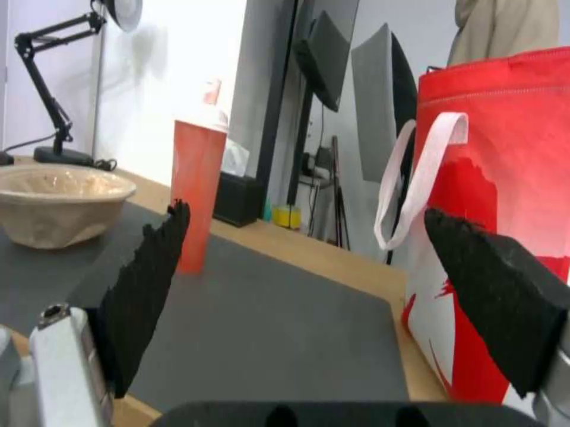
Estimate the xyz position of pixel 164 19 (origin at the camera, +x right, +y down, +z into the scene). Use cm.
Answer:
(-40.4, -48.4, 95.3)

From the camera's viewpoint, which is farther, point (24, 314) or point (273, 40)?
point (273, 40)

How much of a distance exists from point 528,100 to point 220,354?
0.34 metres

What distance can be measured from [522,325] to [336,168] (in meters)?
2.68

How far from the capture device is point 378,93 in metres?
1.70

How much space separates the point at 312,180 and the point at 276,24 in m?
0.97

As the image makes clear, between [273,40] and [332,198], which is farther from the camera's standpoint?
[332,198]

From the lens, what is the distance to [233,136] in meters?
0.95

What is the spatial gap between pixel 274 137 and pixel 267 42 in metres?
0.26

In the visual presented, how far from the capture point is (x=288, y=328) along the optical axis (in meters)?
0.40

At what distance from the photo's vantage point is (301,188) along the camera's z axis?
187.0cm

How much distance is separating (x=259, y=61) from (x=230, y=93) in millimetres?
176

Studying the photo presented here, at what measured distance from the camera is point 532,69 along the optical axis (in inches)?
8.92

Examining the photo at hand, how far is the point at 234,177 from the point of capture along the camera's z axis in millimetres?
763

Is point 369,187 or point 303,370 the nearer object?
point 303,370

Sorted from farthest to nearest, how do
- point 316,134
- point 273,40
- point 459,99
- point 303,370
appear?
point 316,134 → point 273,40 → point 303,370 → point 459,99

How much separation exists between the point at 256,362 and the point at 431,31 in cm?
294.1

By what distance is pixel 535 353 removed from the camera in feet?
0.25

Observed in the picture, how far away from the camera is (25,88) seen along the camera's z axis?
1.09 m

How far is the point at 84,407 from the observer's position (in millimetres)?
54

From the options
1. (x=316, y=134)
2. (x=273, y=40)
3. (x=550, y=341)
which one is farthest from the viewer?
(x=316, y=134)

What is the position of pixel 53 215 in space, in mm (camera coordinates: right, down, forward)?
(-302, 3, 371)

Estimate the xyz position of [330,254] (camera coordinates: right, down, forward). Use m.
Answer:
(0.117, 0.082, 0.747)
